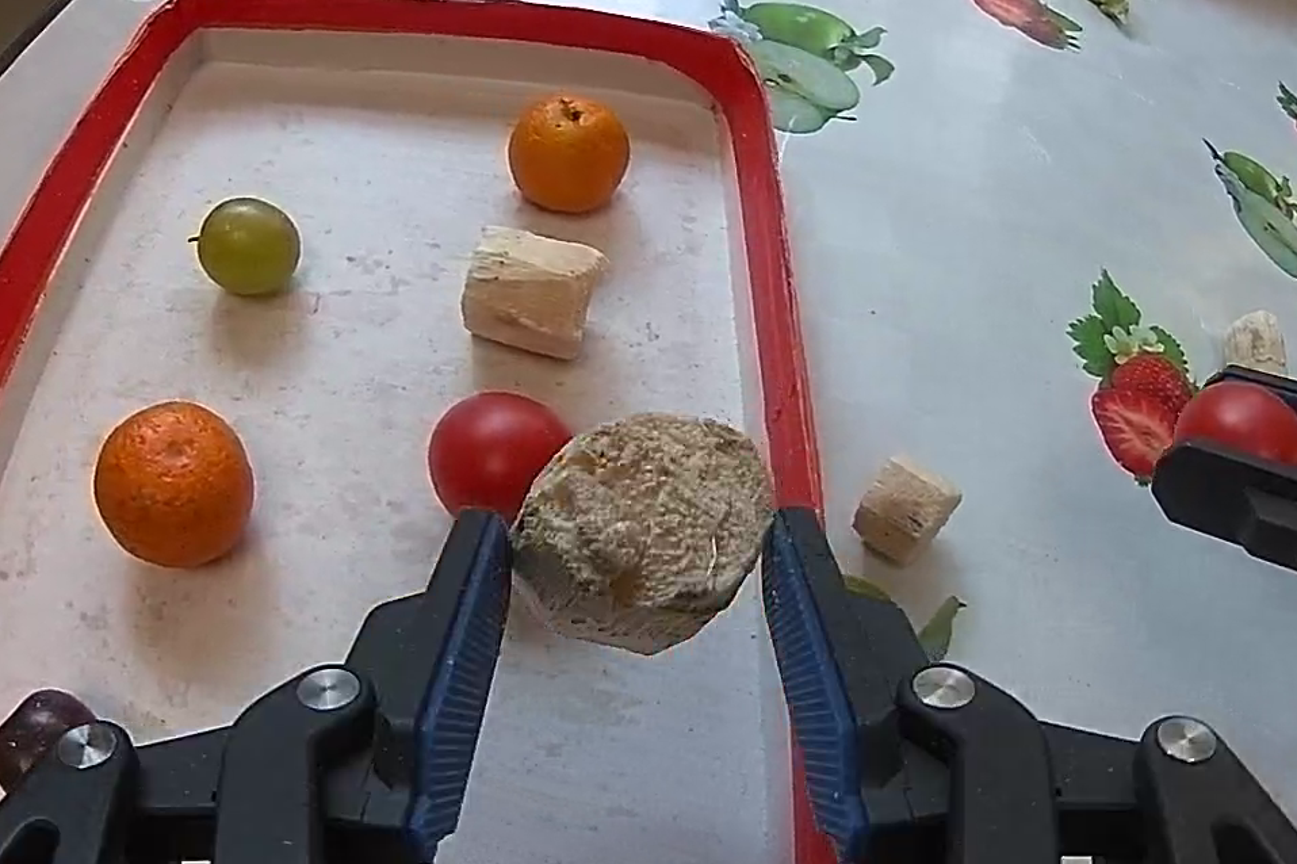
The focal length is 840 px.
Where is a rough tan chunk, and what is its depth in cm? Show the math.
Location: (641, 535)
Opposite edges: (530, 491), (752, 565)
Size in the image = sqrt((752 - 530)^2 + (565 - 491)^2) = 234 px
Real size: about 3.2 cm
Distance = focal length * real size / size in the image = 840 * 3.2 / 234 = 11.5 cm
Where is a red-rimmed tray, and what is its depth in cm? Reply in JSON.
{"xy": [437, 71], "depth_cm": 27.4}
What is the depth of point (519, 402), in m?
0.18
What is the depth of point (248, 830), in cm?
5.6
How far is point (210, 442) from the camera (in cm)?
15.6
